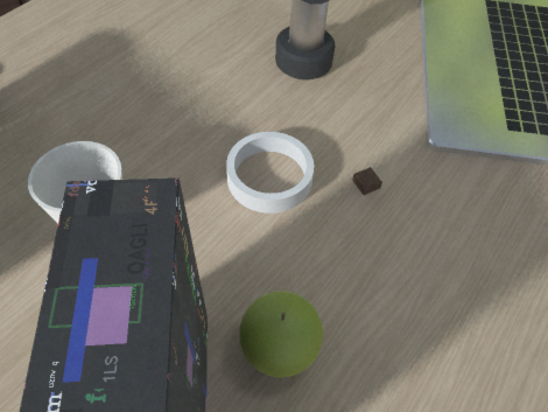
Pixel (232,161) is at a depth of 21 inches.
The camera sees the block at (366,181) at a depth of 21 inches.
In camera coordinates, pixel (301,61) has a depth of 24 inches.
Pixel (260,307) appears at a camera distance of 16 inches.
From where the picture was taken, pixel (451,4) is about 29 inches away.
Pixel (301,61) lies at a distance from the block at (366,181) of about 7 inches.
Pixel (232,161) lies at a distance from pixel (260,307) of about 7 inches.
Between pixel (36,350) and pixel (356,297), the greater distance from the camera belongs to pixel (356,297).
